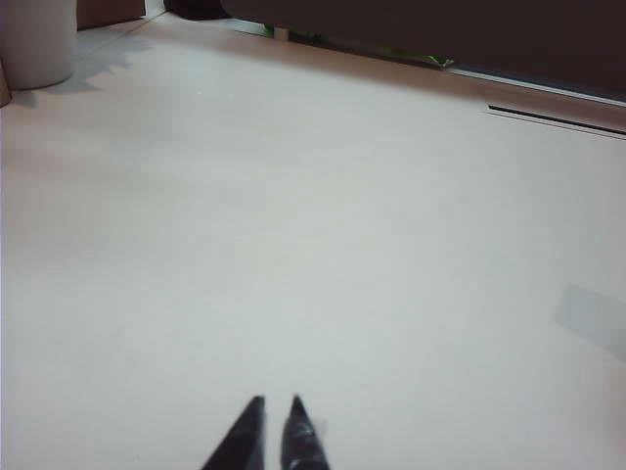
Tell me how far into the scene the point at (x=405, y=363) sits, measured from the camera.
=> 25.4 centimeters
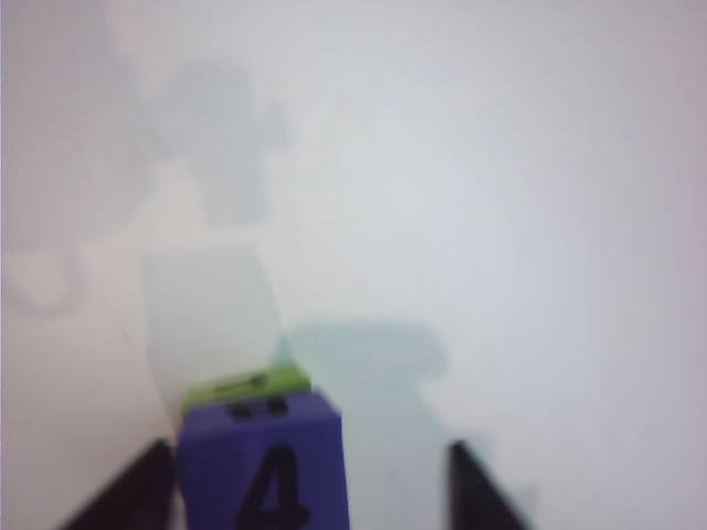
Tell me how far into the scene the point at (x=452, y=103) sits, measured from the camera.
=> 26.0 centimeters
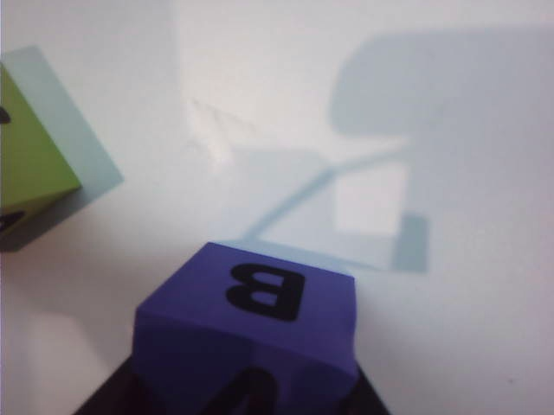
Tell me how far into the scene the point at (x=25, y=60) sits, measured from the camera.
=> 12.7 centimeters
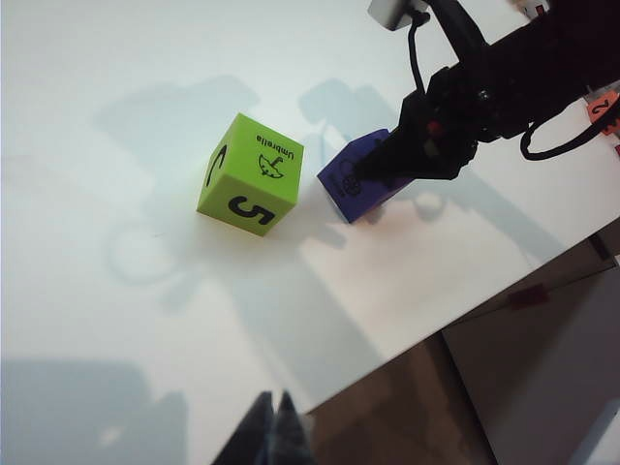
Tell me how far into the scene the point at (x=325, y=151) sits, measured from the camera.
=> 39.3 centimeters
